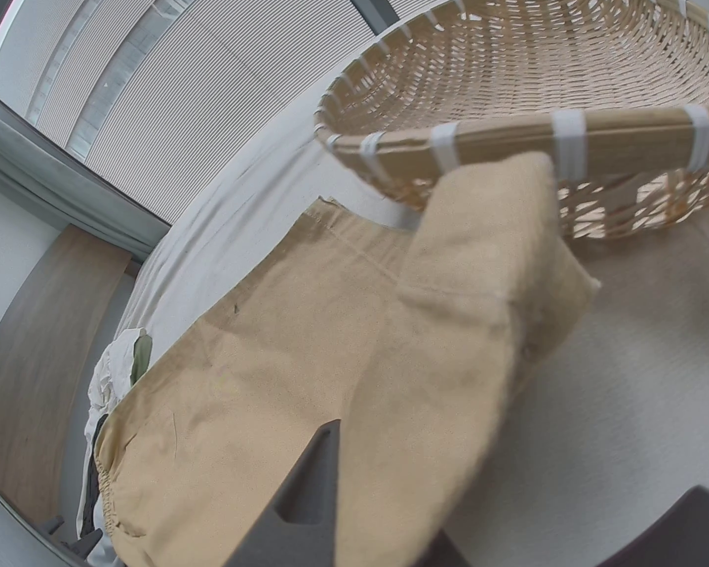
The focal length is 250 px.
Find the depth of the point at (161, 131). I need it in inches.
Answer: 32.7 in
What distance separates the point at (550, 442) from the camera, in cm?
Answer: 7.0 cm
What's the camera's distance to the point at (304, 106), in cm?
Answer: 58.6 cm
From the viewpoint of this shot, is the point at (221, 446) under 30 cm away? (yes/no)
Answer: Yes
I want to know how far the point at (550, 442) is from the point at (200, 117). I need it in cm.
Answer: 130.0 cm
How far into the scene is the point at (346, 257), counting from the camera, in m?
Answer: 0.162 m
